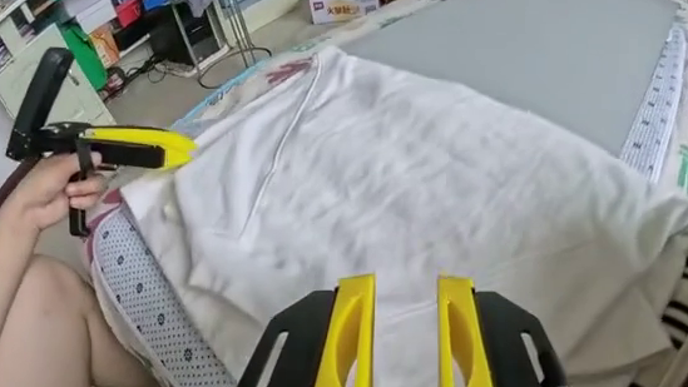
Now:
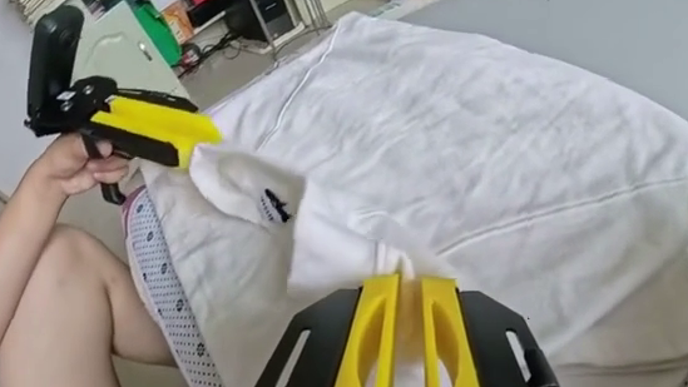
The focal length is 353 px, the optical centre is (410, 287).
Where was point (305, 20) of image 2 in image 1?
[230, 42]
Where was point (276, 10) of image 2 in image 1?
[201, 33]
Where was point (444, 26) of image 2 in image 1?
[375, 60]
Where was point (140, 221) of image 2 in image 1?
[108, 246]
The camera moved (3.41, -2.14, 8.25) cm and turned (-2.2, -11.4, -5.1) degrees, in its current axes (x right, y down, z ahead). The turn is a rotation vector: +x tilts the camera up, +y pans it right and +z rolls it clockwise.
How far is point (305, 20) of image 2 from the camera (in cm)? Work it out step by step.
Match in image 1: (230, 42)
Lens distortion: too large to triangulate
Depth by eye ≈ 226.0 cm
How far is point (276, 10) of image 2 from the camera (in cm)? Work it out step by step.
Match in image 1: (201, 33)
Lens distortion: too large to triangulate
Depth by eye ≈ 204.4 cm
